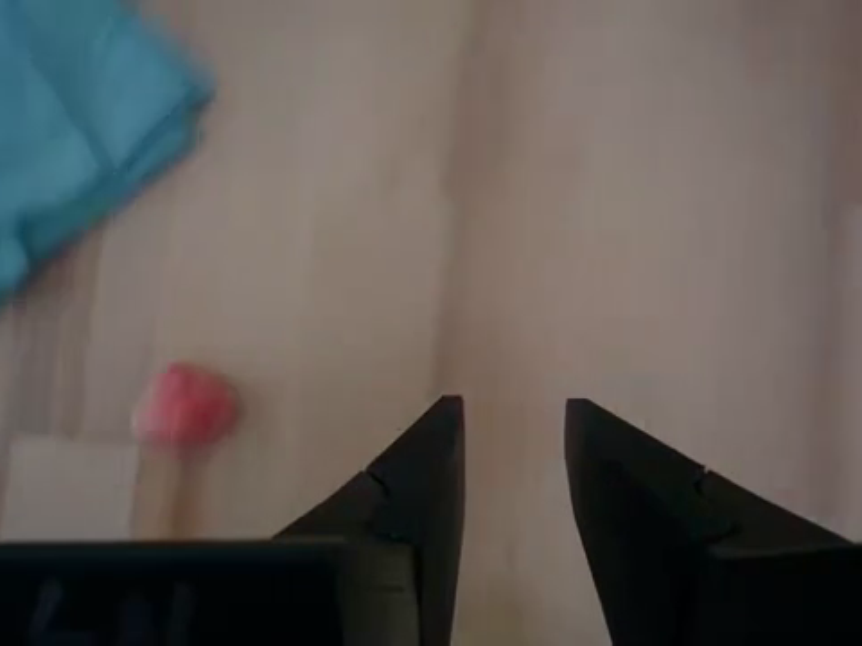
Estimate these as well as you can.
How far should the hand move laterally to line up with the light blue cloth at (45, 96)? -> left 5.7 inches
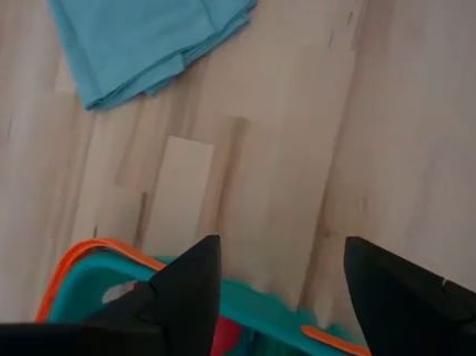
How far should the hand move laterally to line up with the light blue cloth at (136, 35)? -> left 4.1 inches
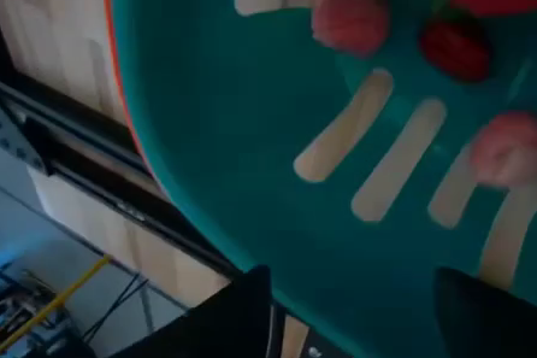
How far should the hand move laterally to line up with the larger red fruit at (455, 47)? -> right 1.5 inches
